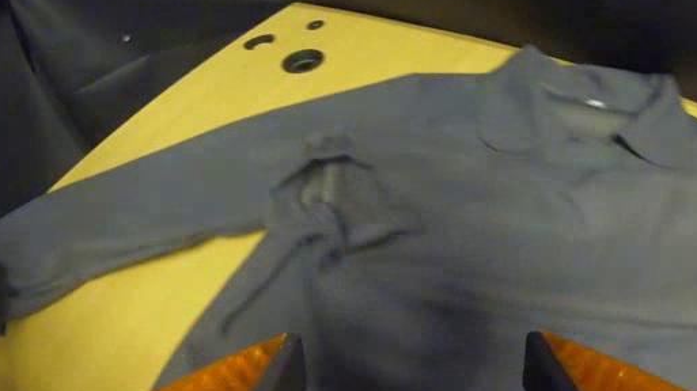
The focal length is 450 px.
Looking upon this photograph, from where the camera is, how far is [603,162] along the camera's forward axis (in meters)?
0.34

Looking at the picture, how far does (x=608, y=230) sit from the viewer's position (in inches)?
11.59

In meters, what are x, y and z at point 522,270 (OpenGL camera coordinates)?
(0.123, -0.064, -0.291)

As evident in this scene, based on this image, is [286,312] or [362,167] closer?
[286,312]

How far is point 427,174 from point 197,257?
0.708ft

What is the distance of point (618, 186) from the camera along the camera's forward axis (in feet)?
1.04

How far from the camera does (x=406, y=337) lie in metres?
0.28

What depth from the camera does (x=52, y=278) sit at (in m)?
0.36

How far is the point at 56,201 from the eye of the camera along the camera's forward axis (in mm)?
418

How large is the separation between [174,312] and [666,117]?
50.2 cm

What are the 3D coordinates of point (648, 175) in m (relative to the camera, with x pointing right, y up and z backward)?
(0.262, 0.014, -0.317)

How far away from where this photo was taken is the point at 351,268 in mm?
323

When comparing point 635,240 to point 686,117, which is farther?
point 686,117

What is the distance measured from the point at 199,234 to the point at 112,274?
0.11m

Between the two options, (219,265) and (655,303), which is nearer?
(655,303)

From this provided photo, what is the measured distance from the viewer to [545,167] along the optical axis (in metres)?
0.35

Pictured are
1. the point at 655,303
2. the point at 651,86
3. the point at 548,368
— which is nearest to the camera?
the point at 548,368

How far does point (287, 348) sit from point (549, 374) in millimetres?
83

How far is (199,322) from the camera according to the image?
0.31 m

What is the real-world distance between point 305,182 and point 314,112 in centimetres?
10.5

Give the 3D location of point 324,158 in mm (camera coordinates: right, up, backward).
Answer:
(-23, 39, -400)

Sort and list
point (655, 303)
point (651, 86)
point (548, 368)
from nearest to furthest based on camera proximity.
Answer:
point (548, 368) → point (655, 303) → point (651, 86)

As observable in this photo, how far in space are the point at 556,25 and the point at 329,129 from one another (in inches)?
10.83
